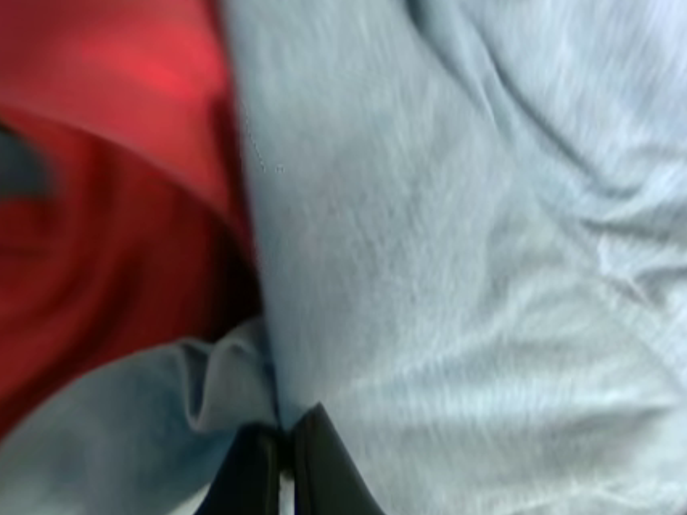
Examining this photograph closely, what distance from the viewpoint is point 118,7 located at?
0.101 metres

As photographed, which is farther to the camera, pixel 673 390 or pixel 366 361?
pixel 673 390

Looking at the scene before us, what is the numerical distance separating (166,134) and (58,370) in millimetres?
57

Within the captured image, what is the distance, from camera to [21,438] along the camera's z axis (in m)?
0.104

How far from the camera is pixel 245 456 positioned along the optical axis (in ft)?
0.243

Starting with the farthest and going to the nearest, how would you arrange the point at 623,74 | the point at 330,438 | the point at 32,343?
the point at 623,74 → the point at 32,343 → the point at 330,438

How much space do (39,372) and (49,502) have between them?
28 mm

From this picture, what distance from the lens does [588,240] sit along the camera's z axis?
0.137 metres

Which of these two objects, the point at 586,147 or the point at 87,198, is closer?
the point at 87,198

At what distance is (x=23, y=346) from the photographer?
105 mm

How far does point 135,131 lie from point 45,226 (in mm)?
30

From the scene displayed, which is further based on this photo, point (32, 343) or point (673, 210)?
point (673, 210)

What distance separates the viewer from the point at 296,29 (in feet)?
0.369

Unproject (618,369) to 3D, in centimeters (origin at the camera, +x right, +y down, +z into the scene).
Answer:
(7.0, 2.9, 14.2)

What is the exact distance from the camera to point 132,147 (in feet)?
0.337

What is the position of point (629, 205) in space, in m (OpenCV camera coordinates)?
(0.070, -0.013, 0.137)

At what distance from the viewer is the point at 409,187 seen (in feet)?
0.389

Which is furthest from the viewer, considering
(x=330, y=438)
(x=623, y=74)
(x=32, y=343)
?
(x=623, y=74)

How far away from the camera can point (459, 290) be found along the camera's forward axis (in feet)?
0.406

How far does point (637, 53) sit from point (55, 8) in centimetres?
13.0

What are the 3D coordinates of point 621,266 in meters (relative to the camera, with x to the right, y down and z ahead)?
(0.069, 0.002, 0.140)

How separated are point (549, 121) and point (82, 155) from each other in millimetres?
107

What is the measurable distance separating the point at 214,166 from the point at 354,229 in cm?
3.3
